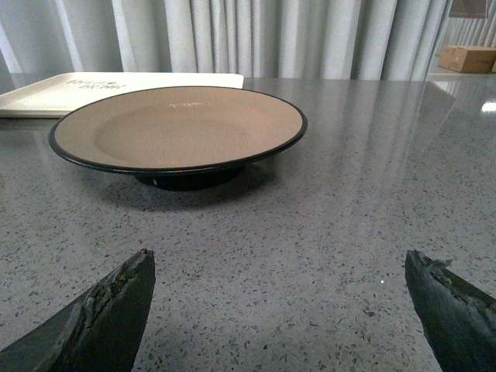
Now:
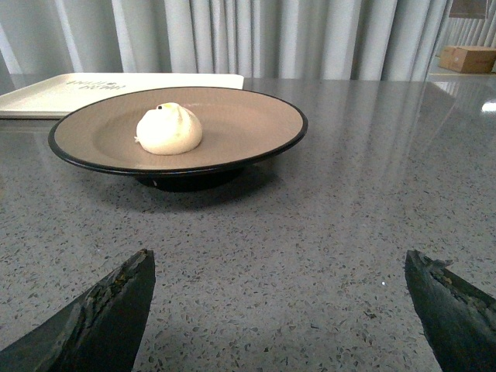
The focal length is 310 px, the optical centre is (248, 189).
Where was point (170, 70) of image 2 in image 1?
[170, 69]
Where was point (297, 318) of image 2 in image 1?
[296, 316]
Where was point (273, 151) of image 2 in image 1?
[273, 150]
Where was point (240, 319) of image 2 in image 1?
[240, 317]
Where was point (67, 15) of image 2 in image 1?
[67, 15]
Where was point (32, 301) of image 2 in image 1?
[33, 299]
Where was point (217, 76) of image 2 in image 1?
[217, 75]
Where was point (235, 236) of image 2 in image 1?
[234, 235]
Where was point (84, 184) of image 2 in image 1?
[85, 182]
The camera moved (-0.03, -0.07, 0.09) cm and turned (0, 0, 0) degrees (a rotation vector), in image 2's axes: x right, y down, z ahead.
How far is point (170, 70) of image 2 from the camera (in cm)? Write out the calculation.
Same point in image 1: (170, 69)
Lens distortion: small
With the camera's turn undone = (170, 69) rotated by (0, 0, 0) degrees = (170, 69)
Parallax in y = 69 - 70 = -1 px, too small to triangulate
Depth by eye ≈ 71.8 cm
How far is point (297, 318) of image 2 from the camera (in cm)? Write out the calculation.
Same point in image 1: (296, 316)
Lens distortion: small
With the camera's turn undone = (296, 316) rotated by (0, 0, 0) degrees = (296, 316)
Parallax in y = 316 - 318 = -2 px, too small to triangulate
Depth by eye ≈ 15.6 cm
